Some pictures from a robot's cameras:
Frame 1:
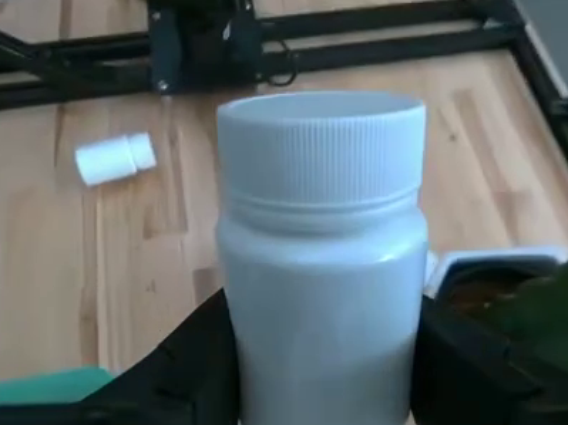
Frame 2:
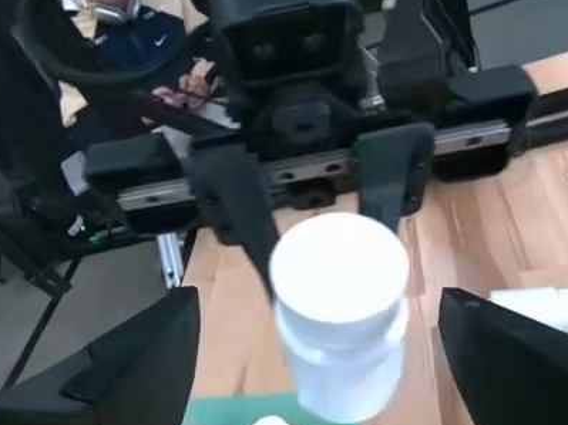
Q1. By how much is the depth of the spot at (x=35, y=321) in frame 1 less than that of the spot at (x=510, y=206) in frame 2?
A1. 9.0 cm.

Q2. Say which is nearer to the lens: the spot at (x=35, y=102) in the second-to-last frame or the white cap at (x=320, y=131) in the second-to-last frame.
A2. The white cap at (x=320, y=131) in the second-to-last frame.

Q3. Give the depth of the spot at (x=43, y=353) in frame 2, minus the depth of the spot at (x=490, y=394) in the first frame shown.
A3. 197.0 cm.

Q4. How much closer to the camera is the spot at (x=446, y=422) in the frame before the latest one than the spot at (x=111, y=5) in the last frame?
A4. 150.1 cm.

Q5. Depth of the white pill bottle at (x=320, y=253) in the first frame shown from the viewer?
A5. 7.1 cm.

